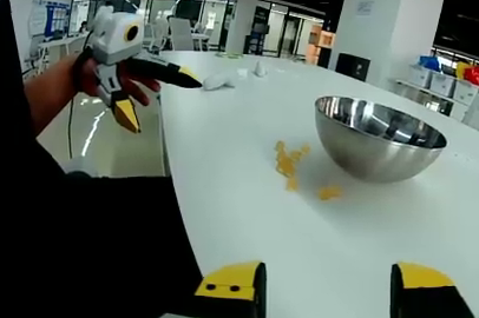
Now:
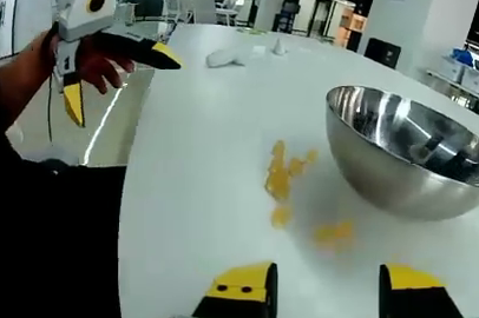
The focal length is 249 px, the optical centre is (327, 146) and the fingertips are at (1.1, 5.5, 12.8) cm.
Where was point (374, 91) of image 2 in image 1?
[347, 99]
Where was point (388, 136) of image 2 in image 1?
[361, 128]
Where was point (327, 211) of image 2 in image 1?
[323, 183]
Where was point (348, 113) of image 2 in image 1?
[329, 114]
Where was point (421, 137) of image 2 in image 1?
[383, 127]
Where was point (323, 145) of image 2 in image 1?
[315, 141]
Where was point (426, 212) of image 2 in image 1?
[390, 172]
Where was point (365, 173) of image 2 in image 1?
[349, 154]
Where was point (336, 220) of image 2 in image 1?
[330, 186]
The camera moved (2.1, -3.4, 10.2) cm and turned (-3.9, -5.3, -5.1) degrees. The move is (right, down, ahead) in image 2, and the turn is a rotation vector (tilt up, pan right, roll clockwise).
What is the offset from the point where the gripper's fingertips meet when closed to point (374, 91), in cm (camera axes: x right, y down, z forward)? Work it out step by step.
Same point in image 1: (347, 99)
Lens distortion: small
Corrected for the turn = (347, 99) rotated by (3.9, 5.3, 5.1) degrees = (376, 84)
Disparity in y = 84 - 91 = -7 px, too small to triangulate
Depth by eye ~ 30.2 cm
Right of the camera ~ 5.8 cm
Down from the camera ~ -6.9 cm
From the fingertips = (right, down, depth) - fingertips = (5.8, -6.9, 30.2) - (1.1, 5.5, 12.8) = (4.7, -12.4, 17.4) cm
Between the fingers? no
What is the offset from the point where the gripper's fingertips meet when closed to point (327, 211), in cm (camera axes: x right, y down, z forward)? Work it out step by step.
Same point in image 1: (323, 183)
Lens distortion: small
Corrected for the turn = (323, 183) rotated by (3.9, 5.3, 5.1) degrees = (343, 166)
Disparity in y = 166 - 211 = -45 px
Pixels from centre = 166 - 146 = 20 px
Depth = (focal length * move down - pixels from centre * move ahead) / disparity = (249 * (-3.4) - 20 * 10.2) / (-45) = (-846.6 - 204) / (-45) = -1050.6 / (-45) = 23.3 cm
Right of the camera ~ 0.0 cm
Down from the camera ~ 6.3 cm
From the fingertips = (right, down, depth) - fingertips = (0.0, 6.3, 23.3) - (1.1, 5.5, 12.8) = (-1.1, 0.8, 10.5) cm
Between the fingers? no
